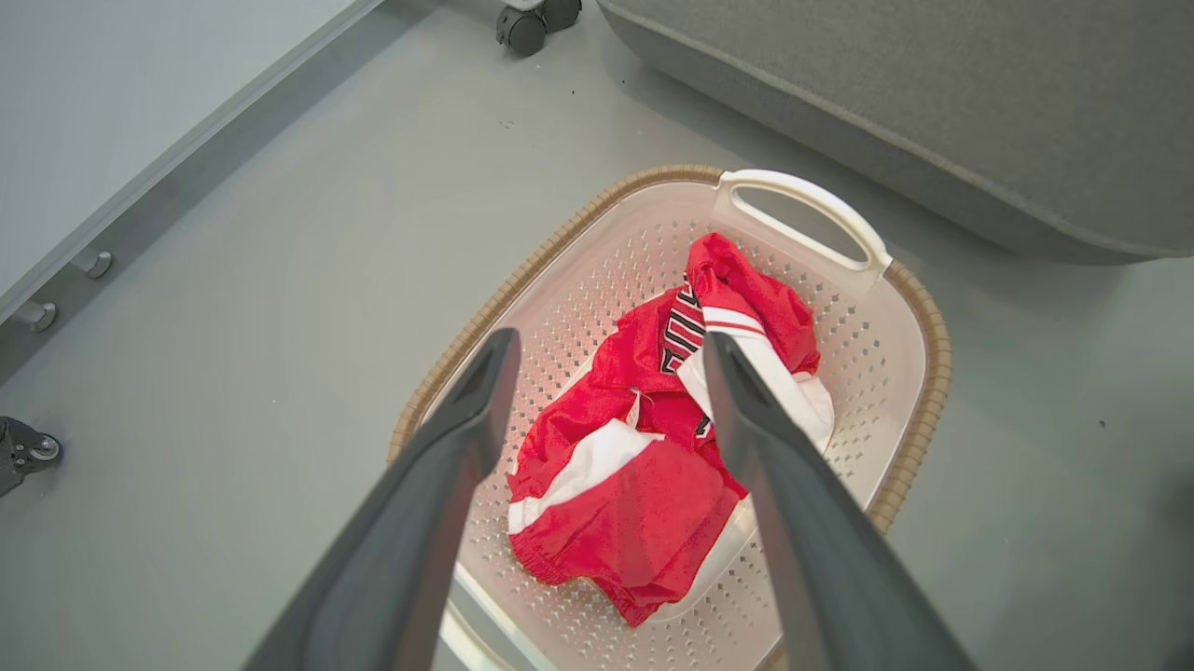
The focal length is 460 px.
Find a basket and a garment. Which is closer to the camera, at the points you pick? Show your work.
Basket: at (611, 259), depth ≈ 34.6 cm
Garment: at (628, 492), depth ≈ 26.7 cm
Depths: 26.7 < 34.6
Closer: garment
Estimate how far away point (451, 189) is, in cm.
52.6
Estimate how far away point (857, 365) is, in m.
0.315
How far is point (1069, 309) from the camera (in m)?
0.388
